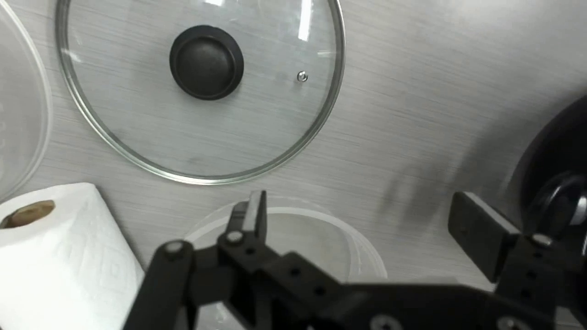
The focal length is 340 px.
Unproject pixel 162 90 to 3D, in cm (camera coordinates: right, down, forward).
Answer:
(-12.0, -6.9, 30.6)

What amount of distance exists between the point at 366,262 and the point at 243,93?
0.230 metres

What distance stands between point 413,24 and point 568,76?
0.609 ft

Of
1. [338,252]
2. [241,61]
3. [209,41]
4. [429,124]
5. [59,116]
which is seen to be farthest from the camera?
[338,252]

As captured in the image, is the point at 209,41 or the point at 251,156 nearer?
the point at 209,41

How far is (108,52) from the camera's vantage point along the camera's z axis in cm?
28.7

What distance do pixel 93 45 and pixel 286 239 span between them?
0.869 ft

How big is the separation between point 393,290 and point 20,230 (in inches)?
11.53

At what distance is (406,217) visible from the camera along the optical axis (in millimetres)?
400

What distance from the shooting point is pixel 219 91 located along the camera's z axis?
265 mm

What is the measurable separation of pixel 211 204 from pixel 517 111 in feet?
1.118

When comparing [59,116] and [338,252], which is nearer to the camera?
[59,116]

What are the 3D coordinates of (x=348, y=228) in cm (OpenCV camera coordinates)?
(5.0, 5.7, 31.2)

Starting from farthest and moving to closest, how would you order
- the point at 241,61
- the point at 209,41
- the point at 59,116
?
the point at 59,116, the point at 241,61, the point at 209,41

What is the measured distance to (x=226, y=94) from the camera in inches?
10.66

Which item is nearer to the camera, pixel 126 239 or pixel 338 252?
pixel 126 239

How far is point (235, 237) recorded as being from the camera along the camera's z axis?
0.373 feet

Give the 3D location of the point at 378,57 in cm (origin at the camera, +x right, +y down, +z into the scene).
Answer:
(7.9, -10.3, 31.7)

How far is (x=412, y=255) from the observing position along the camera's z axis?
0.429 metres

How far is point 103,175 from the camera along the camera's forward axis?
1.085 feet

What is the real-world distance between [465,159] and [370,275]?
17.3 centimetres

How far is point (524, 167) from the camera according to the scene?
0.391 metres

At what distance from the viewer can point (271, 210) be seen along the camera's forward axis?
0.336 metres
